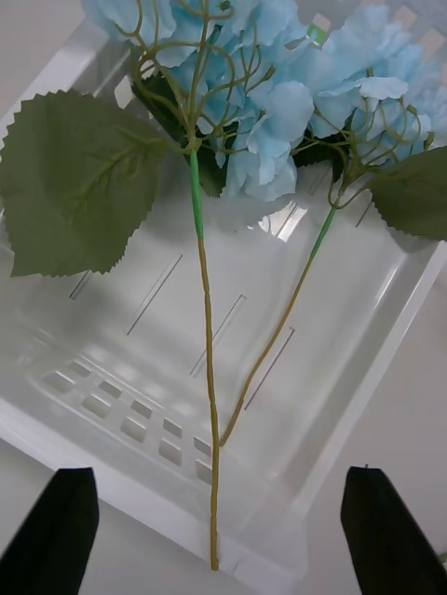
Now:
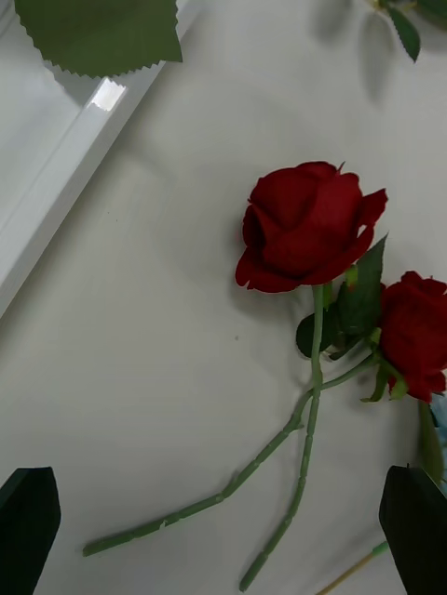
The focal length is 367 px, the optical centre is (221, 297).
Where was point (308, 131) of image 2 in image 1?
out of view
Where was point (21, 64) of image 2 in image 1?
[373, 229]
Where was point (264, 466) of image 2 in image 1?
out of view
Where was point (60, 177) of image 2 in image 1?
[418, 300]
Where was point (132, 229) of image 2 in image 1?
[425, 327]
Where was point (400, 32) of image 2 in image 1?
out of view
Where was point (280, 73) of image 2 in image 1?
out of view
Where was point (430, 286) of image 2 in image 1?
out of view
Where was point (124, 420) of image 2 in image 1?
[419, 466]
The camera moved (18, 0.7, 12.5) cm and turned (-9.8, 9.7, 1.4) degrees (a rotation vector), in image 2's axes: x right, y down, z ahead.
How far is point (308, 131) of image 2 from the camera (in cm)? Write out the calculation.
In image 1: out of view, so can't triangulate
Depth by eye ≈ 25.6 cm
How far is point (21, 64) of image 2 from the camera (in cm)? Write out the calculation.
In image 1: (373, 229)
Lens distortion: too large to triangulate
Depth by eye ≈ 18.9 cm
